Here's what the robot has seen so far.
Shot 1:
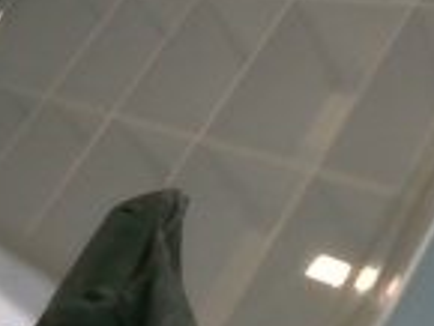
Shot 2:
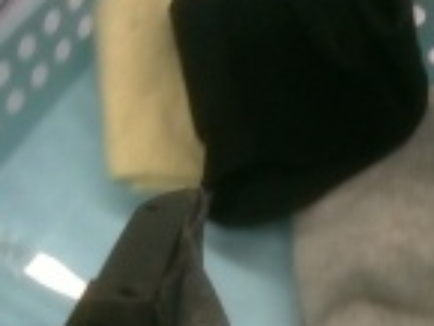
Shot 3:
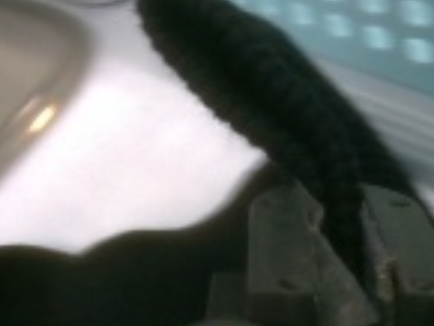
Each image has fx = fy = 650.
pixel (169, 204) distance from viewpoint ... 8.6 inches
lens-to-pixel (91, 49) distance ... 10.9 inches
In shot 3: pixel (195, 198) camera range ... 8.6 inches
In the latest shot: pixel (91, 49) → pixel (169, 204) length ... 3.6 inches
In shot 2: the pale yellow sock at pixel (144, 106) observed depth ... 9.6 inches
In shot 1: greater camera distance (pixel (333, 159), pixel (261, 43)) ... pixel (261, 43)
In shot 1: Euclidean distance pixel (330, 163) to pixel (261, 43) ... 3.3 inches
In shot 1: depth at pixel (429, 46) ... 9.4 inches
